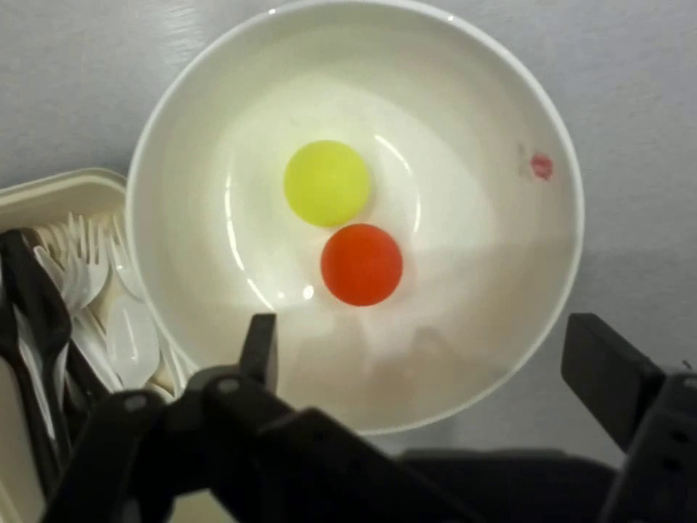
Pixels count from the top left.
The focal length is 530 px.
Operator: From the camera's viewpoint, is the white bowl near (492, 123) closer in than the spot at pixel (339, 314)?
A: No B: Yes
Robot: B
Operator: Give me the range from the camera to the red ball near (361, 265).
A: 16.0 centimetres B: 27.1 centimetres
Robot: B
Operator: Need to know if the yellow ball near (327, 182) is further from the camera than the spot at pixel (91, 479).
A: Yes B: No
Robot: A
Operator: Tell me if the spot at pixel (473, 434) is nearer to the camera than 17 centimetres.
A: No B: Yes
Robot: A
Operator: The spot at pixel (151, 165) — depth?
A: 60.2 centimetres B: 20.8 centimetres C: 35.4 centimetres D: 12.3 centimetres
Robot: B
